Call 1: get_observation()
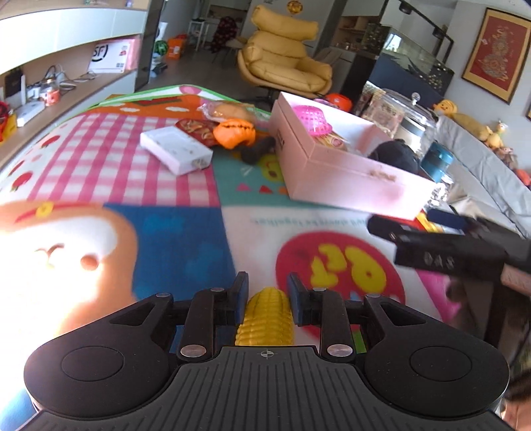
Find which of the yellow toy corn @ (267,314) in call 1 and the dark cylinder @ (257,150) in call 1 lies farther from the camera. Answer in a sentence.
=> Between the yellow toy corn @ (267,314) in call 1 and the dark cylinder @ (257,150) in call 1, the more distant from the lens is the dark cylinder.
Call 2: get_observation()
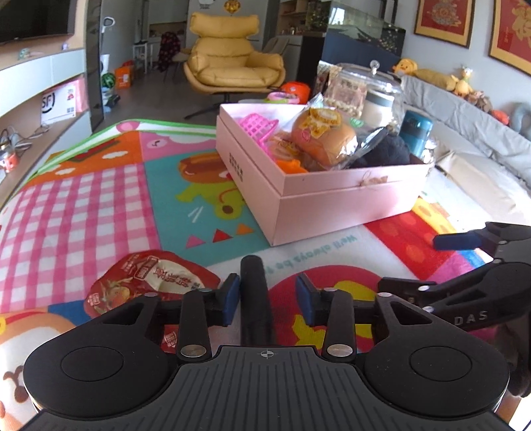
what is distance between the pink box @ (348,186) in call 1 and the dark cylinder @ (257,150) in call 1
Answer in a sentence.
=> From the pink box @ (348,186) in call 1 to the dark cylinder @ (257,150) in call 1 it is 11.2 cm.
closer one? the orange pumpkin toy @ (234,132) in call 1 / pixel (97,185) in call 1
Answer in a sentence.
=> When the orange pumpkin toy @ (234,132) in call 1 and pixel (97,185) in call 1 are compared by distance to the camera, the closer is pixel (97,185) in call 1.
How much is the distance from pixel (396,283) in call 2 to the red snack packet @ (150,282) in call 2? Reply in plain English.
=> Straight-line distance, pixel (396,283) in call 2 to the red snack packet @ (150,282) in call 2: 17.0 cm.
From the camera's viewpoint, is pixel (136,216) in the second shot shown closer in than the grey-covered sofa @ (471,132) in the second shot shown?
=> yes
